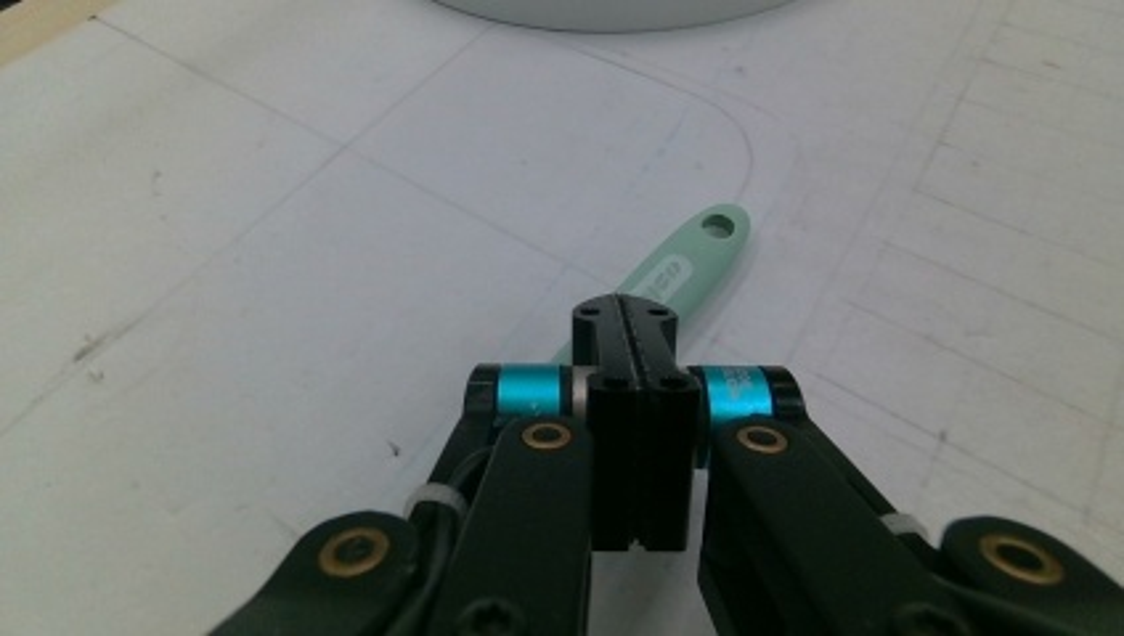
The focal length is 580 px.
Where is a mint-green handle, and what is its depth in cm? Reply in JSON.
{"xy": [677, 276], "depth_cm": 11.6}
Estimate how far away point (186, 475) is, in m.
0.107
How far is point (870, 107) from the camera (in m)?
0.152
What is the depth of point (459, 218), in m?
0.138
